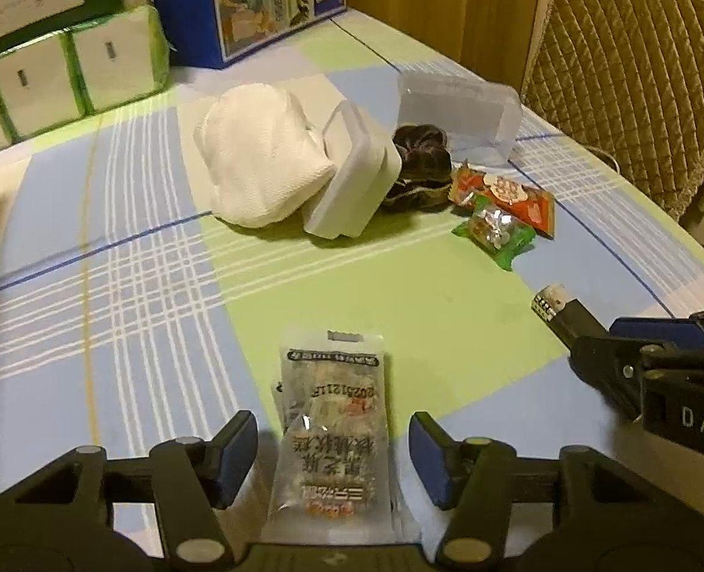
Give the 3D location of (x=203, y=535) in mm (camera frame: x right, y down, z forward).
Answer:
(-23, 39, 62)

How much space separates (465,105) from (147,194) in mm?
225

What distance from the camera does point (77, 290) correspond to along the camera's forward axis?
227 millimetres

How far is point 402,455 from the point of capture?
0.169 meters

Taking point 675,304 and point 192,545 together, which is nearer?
point 192,545

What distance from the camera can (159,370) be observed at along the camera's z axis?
0.194 m

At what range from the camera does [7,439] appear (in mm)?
161

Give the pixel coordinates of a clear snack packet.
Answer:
(331, 430)

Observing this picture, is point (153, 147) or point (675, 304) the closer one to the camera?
point (675, 304)

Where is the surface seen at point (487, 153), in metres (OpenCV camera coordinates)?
(0.097, -0.096, 0.308)

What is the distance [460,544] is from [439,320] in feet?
0.528

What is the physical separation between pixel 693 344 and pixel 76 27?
1.649 ft

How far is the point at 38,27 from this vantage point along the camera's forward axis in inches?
11.57

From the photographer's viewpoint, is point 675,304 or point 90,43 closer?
point 675,304

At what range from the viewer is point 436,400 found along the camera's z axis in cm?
18.7

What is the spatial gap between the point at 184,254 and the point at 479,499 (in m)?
0.217

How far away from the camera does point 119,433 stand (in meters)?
0.171

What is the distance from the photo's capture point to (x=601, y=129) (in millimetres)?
703
